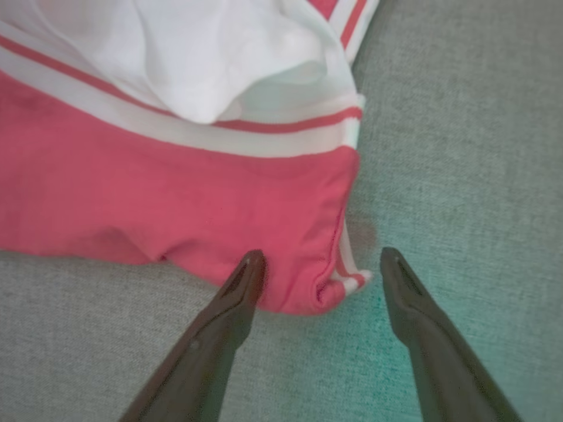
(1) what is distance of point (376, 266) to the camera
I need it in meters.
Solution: 0.110 m.
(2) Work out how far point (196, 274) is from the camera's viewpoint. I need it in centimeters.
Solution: 11.1 cm.
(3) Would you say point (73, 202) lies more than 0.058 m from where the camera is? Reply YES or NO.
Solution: YES.
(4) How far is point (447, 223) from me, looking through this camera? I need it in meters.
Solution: 0.109 m.
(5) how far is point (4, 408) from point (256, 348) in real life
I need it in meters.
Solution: 0.123 m.
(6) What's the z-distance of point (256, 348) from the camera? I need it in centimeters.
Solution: 11.5 cm.
